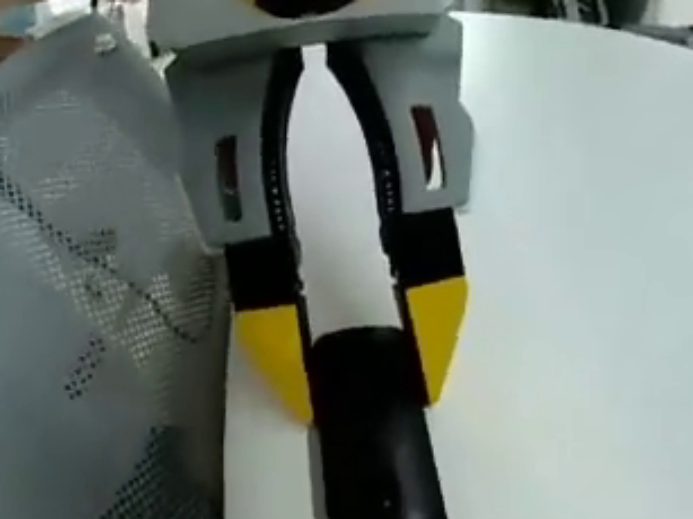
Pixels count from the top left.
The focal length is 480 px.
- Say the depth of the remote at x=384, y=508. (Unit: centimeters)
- 13.3 centimeters
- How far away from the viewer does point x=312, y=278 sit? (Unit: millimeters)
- 236 millimeters
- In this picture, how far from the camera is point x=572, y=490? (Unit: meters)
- 0.140 meters
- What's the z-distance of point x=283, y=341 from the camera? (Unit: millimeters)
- 160 millimeters
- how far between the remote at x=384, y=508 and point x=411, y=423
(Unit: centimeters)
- 3.5 centimeters
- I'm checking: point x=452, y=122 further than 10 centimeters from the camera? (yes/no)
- yes
